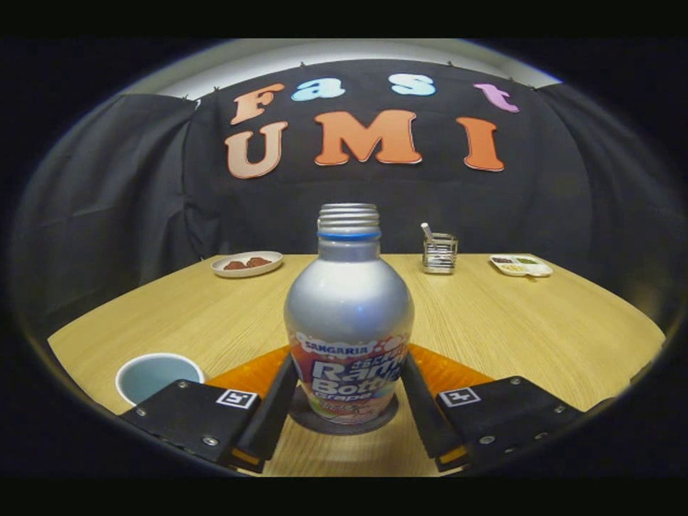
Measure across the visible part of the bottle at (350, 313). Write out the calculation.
Physical size: about 6.2 cm
Edge pixels: (284, 313), (413, 313)
Apparent size = 413 - 284 = 129 px
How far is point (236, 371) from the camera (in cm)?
10.1
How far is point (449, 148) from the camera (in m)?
0.662
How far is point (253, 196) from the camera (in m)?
0.861
